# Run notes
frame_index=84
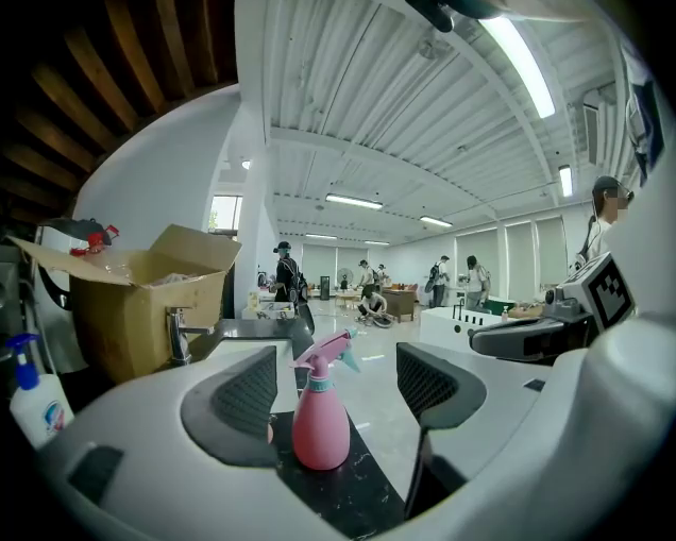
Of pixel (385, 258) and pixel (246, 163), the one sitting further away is pixel (385, 258).
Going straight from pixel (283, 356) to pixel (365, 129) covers 2.26 meters.
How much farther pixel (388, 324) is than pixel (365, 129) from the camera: 1.60 meters.
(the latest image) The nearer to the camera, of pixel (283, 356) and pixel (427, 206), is pixel (283, 356).
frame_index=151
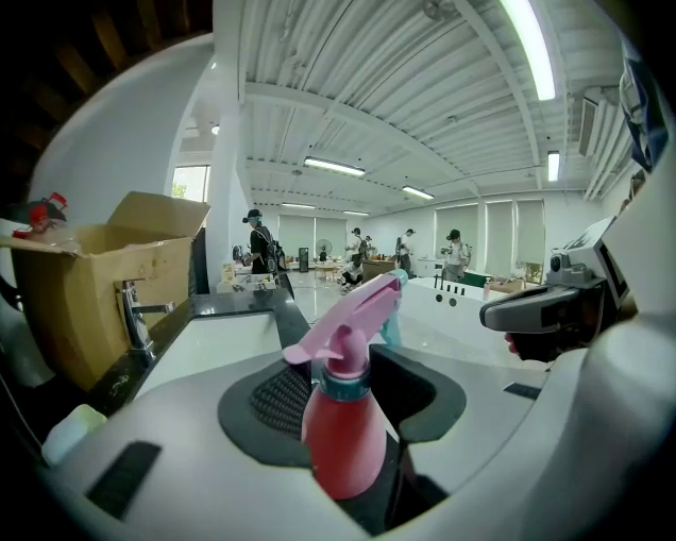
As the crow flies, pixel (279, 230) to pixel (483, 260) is 5.60 meters.
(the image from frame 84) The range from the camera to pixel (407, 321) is 3.35 meters.
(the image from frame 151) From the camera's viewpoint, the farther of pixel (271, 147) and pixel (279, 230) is pixel (279, 230).
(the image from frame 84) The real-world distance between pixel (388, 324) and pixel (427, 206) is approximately 2.90 meters.
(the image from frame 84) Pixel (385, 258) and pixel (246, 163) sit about 4.21 meters from each other.
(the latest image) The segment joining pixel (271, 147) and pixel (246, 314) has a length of 2.96 meters.
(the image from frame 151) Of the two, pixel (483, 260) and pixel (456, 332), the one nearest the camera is pixel (456, 332).
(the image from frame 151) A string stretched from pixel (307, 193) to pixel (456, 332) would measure 4.30 meters.
